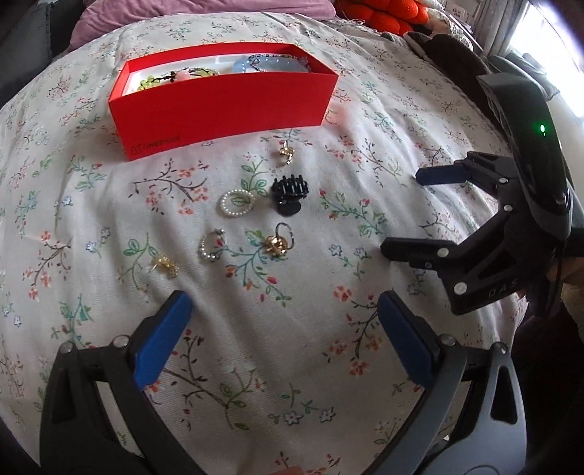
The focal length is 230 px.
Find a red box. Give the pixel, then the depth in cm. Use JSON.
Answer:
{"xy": [222, 106], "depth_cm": 14.3}

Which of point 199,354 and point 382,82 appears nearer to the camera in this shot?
point 199,354

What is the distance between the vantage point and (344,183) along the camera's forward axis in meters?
0.163

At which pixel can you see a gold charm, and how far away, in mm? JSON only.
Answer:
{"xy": [287, 151], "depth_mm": 167}

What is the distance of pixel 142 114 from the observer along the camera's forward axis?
0.384 feet

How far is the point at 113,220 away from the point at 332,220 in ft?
0.482

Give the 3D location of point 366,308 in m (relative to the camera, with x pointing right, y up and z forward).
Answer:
(0.049, -0.046, 0.120)

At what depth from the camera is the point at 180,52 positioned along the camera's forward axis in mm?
149

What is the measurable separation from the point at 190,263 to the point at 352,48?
0.501 m

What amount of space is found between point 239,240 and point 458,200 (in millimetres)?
221

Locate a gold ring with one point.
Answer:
(277, 242)

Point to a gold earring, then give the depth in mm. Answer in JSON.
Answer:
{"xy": [166, 264], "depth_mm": 113}

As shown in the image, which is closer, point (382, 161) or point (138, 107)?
point (138, 107)

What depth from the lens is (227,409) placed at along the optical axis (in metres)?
0.081

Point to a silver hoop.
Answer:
(211,246)

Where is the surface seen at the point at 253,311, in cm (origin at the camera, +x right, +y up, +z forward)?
(-1.5, -4.2, 11.0)

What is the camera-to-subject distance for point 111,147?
0.467ft

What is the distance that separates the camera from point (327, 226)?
146mm

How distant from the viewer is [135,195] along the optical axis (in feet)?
0.413

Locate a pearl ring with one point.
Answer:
(236, 203)

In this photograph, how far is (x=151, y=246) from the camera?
11.6 centimetres

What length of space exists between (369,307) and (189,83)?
0.593ft

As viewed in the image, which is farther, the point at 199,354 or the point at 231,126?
the point at 231,126
